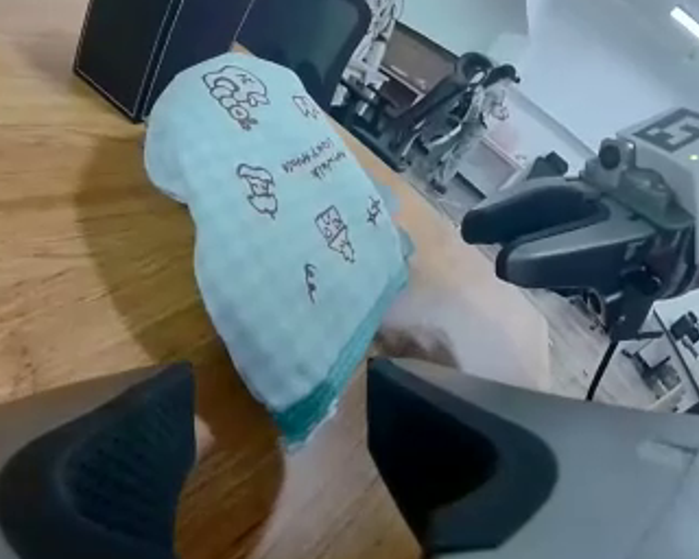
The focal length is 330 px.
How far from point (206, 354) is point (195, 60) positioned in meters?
0.205

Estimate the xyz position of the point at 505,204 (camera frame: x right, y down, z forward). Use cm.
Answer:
(10.9, -4.8, 21.8)

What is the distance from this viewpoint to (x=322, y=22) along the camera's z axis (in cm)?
81.2

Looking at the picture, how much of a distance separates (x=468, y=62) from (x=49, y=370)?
1.802m

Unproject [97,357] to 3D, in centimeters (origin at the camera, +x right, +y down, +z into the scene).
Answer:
(-8.9, 3.3, 10.0)

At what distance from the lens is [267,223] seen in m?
0.121

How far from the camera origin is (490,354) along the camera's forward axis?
28.0 cm

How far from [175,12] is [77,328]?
0.608 feet

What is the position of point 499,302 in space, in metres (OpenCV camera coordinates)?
(0.163, 0.029, 0.362)

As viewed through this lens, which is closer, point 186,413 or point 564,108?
point 186,413

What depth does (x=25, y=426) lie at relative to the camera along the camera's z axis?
4.6cm

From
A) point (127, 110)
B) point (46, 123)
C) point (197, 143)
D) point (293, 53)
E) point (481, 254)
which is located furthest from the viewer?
point (293, 53)

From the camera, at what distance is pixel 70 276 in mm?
107

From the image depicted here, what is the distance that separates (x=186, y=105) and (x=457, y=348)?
240mm

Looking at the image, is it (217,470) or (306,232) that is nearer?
(217,470)

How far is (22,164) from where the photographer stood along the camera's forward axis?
4.33 inches

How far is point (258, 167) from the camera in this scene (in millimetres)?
126

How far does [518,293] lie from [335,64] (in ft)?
3.069

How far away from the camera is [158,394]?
0.076 metres

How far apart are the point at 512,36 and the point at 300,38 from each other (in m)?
3.715

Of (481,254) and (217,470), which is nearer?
(217,470)

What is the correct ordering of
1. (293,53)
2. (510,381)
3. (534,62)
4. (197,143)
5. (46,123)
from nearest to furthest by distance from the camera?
(197,143), (46,123), (510,381), (293,53), (534,62)

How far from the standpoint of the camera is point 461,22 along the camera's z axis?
3.191 m
